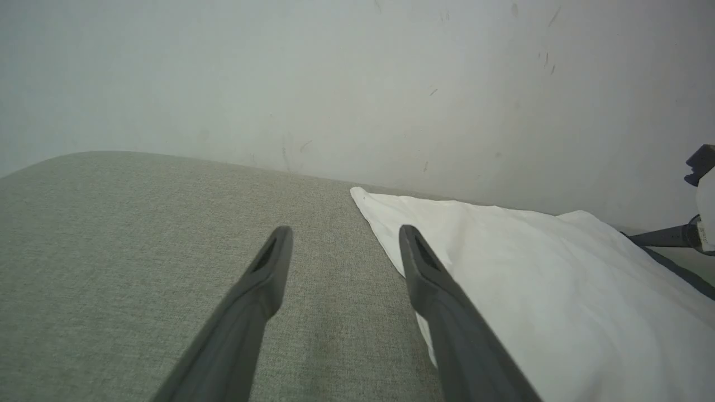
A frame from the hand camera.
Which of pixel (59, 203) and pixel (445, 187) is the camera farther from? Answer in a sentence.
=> Looking at pixel (59, 203) and pixel (445, 187), the one further back is pixel (445, 187).
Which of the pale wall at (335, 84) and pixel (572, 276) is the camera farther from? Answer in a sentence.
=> Looking at the pale wall at (335, 84) and pixel (572, 276), the one further back is the pale wall at (335, 84).
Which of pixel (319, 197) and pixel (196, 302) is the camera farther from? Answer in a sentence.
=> Looking at pixel (319, 197) and pixel (196, 302), the one further back is pixel (319, 197).
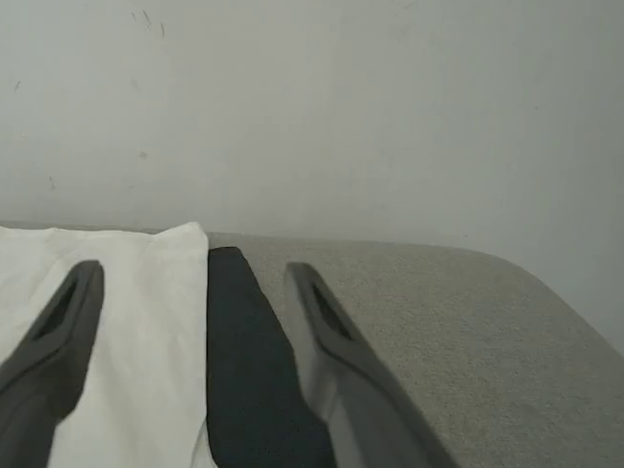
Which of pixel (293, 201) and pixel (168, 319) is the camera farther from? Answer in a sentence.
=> Looking at pixel (293, 201) and pixel (168, 319), the one further back is pixel (293, 201).
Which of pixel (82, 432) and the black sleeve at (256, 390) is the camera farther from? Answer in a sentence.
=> Looking at pixel (82, 432) and the black sleeve at (256, 390), the one further back is the black sleeve at (256, 390).
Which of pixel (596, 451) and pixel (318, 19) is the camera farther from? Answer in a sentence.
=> Looking at pixel (596, 451) and pixel (318, 19), the one further back is pixel (318, 19).
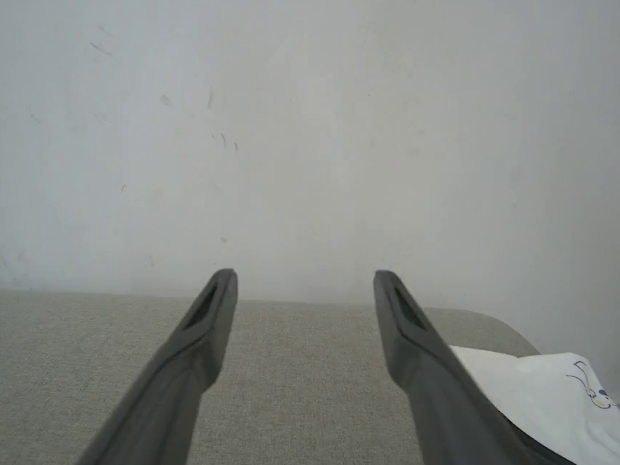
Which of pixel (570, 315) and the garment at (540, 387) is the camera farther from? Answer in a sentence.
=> Looking at pixel (570, 315) and the garment at (540, 387), the one further back is pixel (570, 315).
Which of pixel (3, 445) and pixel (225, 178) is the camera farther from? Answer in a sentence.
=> Looking at pixel (3, 445) and pixel (225, 178), the one further back is pixel (225, 178).
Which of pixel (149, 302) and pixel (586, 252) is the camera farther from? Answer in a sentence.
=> Looking at pixel (149, 302) and pixel (586, 252), the one further back is pixel (586, 252).
